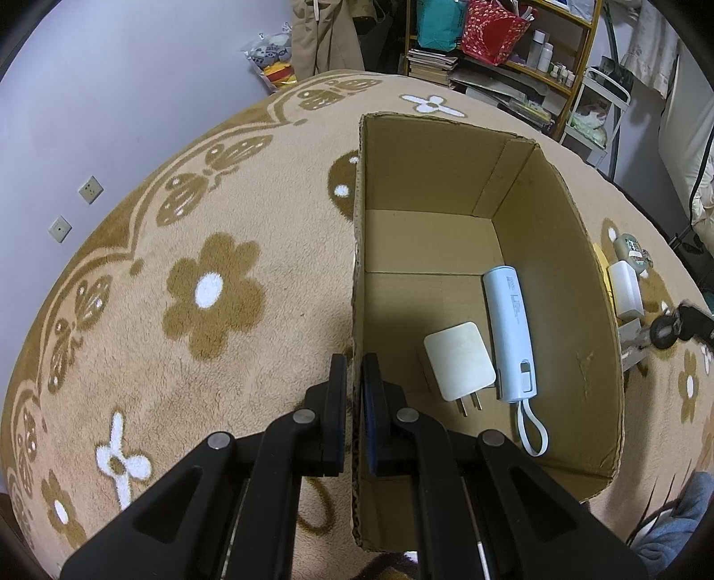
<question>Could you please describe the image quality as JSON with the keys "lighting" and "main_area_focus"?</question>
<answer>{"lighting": "bright enough to see clearly", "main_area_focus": "mostly sharp"}</answer>
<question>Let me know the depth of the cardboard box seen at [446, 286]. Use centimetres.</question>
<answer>That's 22.6 centimeters.</answer>
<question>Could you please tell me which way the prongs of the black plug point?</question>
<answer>The plug is white; its prongs point downward.</answer>
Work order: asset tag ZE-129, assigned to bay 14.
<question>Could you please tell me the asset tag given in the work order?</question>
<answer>The asset tag in the work order is ZE-129.</answer>
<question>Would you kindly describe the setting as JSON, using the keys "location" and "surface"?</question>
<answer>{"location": "indoor room", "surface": "fuzzy tan cloth with a flower and butterfly pattern"}</answer>
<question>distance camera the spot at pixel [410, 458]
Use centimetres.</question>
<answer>About 6.5 centimeters.</answer>
